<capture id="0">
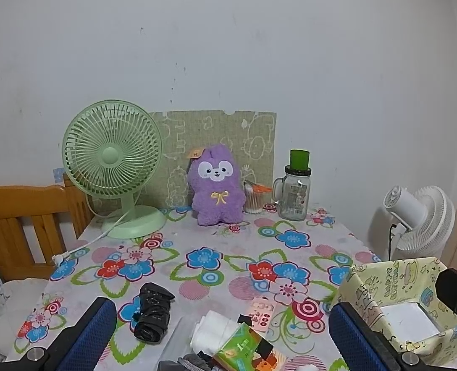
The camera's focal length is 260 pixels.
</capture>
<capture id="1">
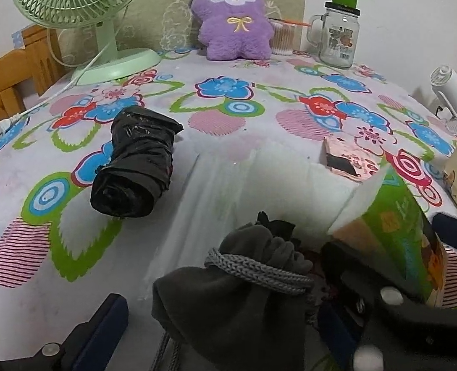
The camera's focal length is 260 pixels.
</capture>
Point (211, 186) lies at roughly 17.2 centimeters from the camera.
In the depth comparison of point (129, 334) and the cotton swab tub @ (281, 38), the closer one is point (129, 334).
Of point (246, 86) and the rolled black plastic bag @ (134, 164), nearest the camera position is the rolled black plastic bag @ (134, 164).
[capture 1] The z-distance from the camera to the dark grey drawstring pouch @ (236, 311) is 7.5 centimeters.
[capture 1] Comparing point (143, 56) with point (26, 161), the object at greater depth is point (143, 56).
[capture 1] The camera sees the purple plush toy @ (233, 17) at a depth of 39.0 centimeters.
